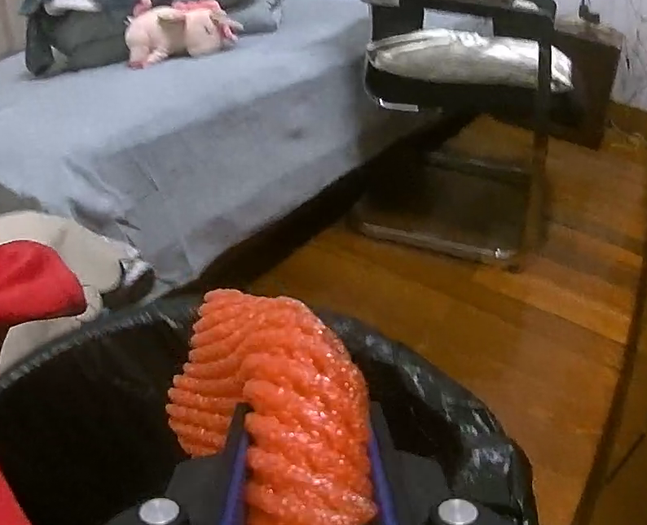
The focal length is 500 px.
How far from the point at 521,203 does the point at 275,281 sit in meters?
0.768

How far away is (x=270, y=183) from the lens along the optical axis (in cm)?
106.7

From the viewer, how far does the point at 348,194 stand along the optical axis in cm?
146.3

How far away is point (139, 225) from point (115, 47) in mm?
828

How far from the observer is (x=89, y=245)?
0.473 m

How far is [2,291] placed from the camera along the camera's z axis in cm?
14.3

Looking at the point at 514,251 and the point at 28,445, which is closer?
the point at 28,445

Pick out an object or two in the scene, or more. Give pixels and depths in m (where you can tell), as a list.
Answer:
- bed (160, 140): 0.820 m
- black chair (459, 41): 1.073 m
- bin (435, 391): 0.251 m
- pink plush toy (184, 30): 1.163 m
- orange foam net (297, 416)

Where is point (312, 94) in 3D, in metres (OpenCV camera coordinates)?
(-0.023, -0.389, 1.108)

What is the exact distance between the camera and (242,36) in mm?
1356

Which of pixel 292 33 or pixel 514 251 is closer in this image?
pixel 514 251

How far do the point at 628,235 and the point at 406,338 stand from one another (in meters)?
0.842

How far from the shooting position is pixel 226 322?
0.430ft

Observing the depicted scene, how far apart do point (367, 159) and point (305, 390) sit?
4.161 feet

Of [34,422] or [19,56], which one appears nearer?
[34,422]

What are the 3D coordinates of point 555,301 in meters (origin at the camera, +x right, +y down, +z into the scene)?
(0.544, 0.084, 1.084)

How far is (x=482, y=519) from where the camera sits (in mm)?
71

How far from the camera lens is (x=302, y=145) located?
1120 mm
